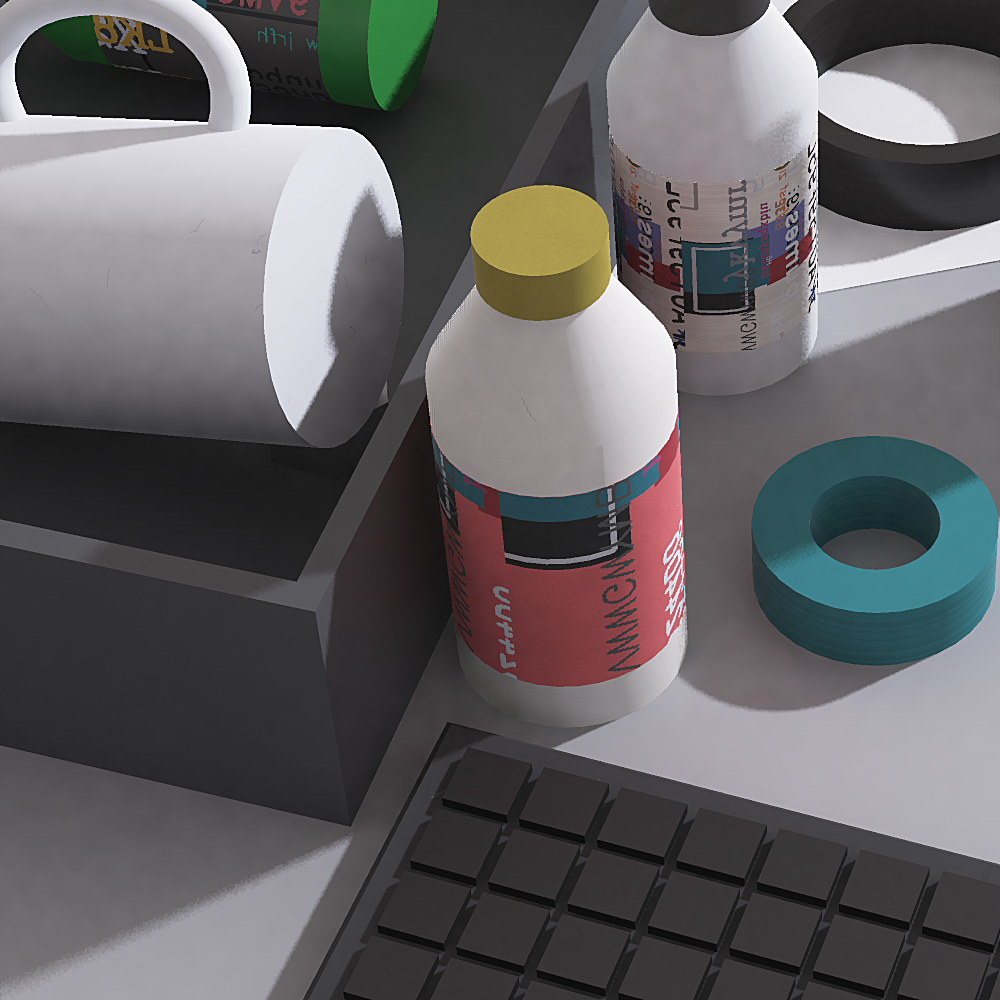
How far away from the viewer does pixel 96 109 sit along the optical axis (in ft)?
3.097

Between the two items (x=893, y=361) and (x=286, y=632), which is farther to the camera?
(x=893, y=361)

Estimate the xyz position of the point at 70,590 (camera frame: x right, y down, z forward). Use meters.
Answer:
(-0.097, 0.020, 0.723)

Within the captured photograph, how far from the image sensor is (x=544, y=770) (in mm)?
738

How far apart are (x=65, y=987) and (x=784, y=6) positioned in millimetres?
395

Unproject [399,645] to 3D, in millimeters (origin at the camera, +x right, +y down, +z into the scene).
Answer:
(-24, 35, 761)

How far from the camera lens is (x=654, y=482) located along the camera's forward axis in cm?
72.4

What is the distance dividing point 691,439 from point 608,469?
12.8 cm

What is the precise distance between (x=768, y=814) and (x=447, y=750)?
77 mm

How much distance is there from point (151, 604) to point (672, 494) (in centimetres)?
12.2

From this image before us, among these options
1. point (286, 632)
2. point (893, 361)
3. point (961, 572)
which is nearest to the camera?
point (286, 632)

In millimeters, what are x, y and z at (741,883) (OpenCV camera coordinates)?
(54, 86, 714)

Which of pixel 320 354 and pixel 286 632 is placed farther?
pixel 320 354

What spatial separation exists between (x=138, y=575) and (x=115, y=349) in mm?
84

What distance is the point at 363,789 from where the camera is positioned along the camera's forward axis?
75.6 centimetres

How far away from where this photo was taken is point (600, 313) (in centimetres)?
70.0

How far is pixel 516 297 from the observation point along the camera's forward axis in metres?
0.689

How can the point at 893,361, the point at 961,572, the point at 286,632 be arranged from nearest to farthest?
the point at 286,632 < the point at 961,572 < the point at 893,361

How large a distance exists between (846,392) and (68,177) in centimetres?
21.2

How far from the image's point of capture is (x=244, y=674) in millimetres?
723

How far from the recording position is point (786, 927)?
0.702 metres

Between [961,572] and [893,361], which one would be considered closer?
[961,572]

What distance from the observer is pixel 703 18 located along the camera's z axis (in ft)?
2.530
